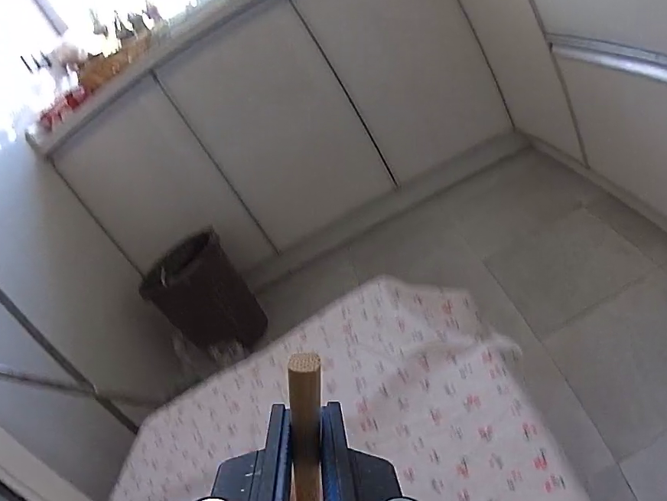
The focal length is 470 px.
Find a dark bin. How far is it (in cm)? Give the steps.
Position in the image: (201, 294)
Edges: (170, 322), (242, 278)
Apparent span = √((242 - 170)² + (322 - 278)²) = 84 px
Real span ≈ 22.0 cm
Depth = focal length · real span / apparent span = 470 · 22.0 / 84 = 123.1 cm
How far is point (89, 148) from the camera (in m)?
1.179
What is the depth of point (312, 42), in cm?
107.7
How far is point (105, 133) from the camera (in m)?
1.161
